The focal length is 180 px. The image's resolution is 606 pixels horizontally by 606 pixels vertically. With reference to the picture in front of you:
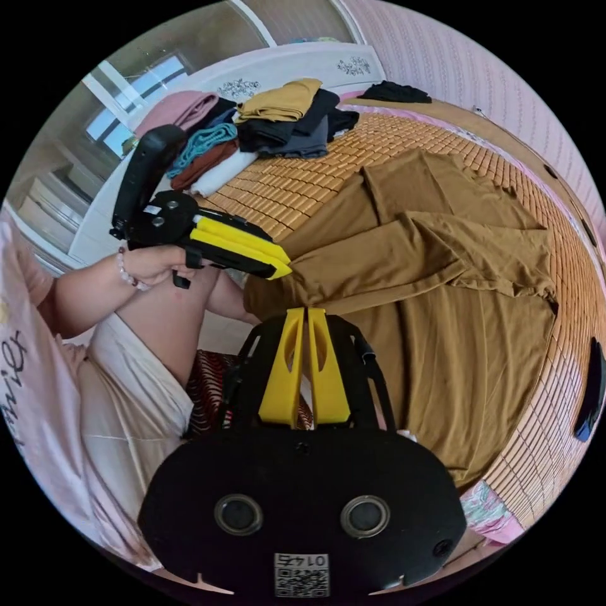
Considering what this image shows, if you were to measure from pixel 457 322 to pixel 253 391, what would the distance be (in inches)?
9.94

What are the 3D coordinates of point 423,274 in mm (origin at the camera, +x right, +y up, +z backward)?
(172, 50, -219)

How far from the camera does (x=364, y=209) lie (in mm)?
290

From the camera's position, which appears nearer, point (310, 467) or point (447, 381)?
point (310, 467)

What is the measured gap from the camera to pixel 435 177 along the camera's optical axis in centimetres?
27.9

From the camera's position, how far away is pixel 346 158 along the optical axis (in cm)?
38.0

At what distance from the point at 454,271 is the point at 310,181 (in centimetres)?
36.9

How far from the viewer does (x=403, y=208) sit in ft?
0.883

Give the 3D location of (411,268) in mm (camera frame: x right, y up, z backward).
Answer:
(155, 58, -224)

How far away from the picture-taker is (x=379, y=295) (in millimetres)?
230

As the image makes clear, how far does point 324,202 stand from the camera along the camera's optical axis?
0.330 m

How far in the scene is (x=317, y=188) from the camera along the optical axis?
1.157ft

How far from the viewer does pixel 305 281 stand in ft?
0.888

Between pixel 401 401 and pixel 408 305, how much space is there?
0.126m

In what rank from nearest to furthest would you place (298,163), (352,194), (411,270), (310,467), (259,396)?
(310,467), (259,396), (411,270), (352,194), (298,163)

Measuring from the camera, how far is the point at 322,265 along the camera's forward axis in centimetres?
27.1

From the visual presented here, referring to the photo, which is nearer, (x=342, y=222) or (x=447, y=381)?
(x=447, y=381)

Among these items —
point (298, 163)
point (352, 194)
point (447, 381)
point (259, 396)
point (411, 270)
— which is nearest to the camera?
point (259, 396)

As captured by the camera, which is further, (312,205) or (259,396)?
(312,205)

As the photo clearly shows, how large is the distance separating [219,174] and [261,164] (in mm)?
152

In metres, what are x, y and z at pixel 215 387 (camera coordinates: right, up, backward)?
(-0.224, -0.198, -0.394)

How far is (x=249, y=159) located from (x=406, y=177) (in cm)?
53.5

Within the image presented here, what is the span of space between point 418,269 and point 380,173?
277 millimetres
